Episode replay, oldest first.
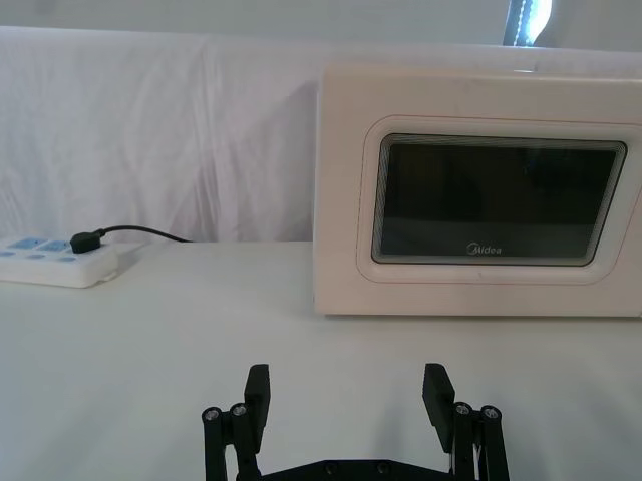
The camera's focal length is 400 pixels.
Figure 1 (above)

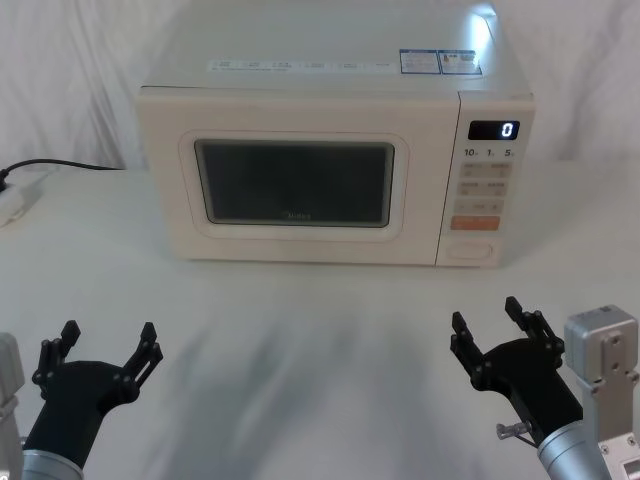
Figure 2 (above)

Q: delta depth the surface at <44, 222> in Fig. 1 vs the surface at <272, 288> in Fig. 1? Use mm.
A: The distance from the camera to the surface at <44, 222> in Fig. 1 exceeds that to the surface at <272, 288> in Fig. 1 by 154 millimetres.
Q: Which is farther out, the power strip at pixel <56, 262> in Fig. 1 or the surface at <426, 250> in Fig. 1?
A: Out of the power strip at pixel <56, 262> in Fig. 1 and the surface at <426, 250> in Fig. 1, the one further from the camera is the power strip at pixel <56, 262> in Fig. 1.
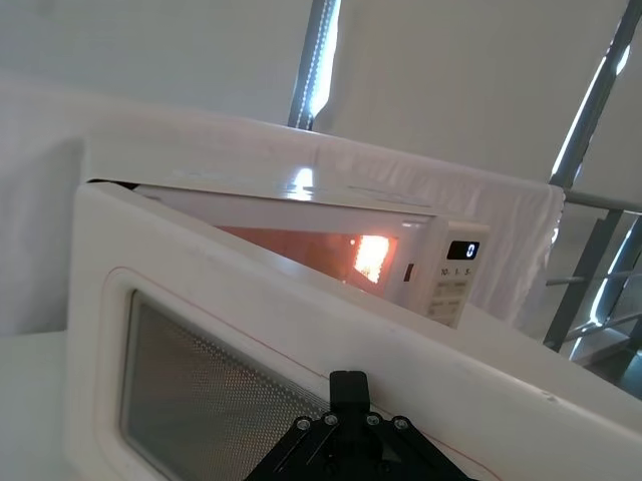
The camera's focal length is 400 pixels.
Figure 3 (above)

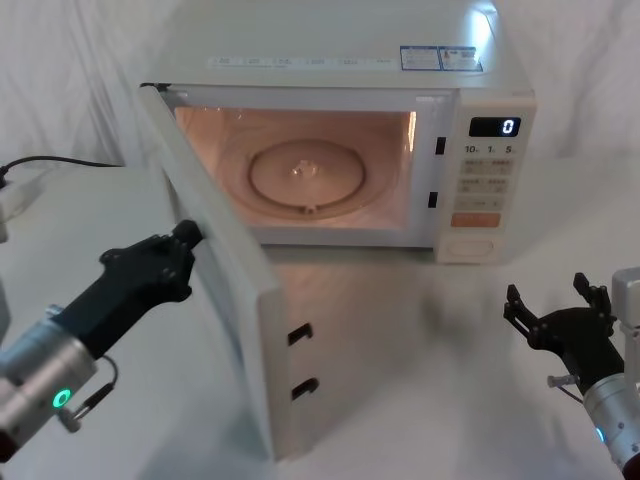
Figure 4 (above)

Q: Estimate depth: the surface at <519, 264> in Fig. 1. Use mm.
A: The image puts the surface at <519, 264> in Fig. 1 at a depth of 409 millimetres.
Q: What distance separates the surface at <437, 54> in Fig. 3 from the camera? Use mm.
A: Relative to the camera, the surface at <437, 54> in Fig. 3 sits at a depth of 1056 millimetres.
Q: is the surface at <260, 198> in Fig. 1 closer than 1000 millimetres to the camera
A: Yes
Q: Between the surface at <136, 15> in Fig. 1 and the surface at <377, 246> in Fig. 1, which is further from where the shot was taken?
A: Of the pair the surface at <377, 246> in Fig. 1 and the surface at <136, 15> in Fig. 1, the one farther out is the surface at <136, 15> in Fig. 1.
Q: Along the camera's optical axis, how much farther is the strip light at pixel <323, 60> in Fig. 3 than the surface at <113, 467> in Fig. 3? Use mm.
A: How much farther the strip light at pixel <323, 60> in Fig. 3 is than the surface at <113, 467> in Fig. 3 from the camera: 616 millimetres.
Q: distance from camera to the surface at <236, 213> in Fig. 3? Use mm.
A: Relative to the camera, the surface at <236, 213> in Fig. 3 sits at a depth of 315 millimetres.
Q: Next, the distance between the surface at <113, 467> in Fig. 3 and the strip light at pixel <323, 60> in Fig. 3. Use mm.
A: Between the surface at <113, 467> in Fig. 3 and the strip light at pixel <323, 60> in Fig. 3, the distance is 853 millimetres.
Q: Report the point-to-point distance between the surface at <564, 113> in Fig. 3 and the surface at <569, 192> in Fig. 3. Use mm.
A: A string stretched from the surface at <564, 113> in Fig. 3 to the surface at <569, 192> in Fig. 3 would measure 303 millimetres.
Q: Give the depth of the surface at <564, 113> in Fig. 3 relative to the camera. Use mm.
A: The surface at <564, 113> in Fig. 3 appears at a camera distance of 1485 millimetres.
